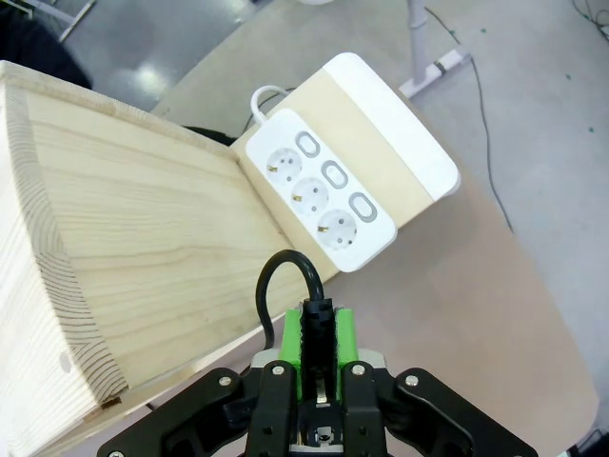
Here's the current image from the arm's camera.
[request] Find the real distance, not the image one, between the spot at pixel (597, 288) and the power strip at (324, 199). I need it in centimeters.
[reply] 136.5 cm
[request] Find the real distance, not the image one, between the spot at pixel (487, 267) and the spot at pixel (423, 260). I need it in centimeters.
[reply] 7.8 cm
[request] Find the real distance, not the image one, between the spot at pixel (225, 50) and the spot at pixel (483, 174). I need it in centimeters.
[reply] 139.4 cm
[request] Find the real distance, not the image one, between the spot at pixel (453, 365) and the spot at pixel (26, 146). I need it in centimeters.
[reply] 44.9 cm
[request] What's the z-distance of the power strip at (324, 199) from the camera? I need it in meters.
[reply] 0.329 m
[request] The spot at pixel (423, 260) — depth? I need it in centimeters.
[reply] 38.5 cm
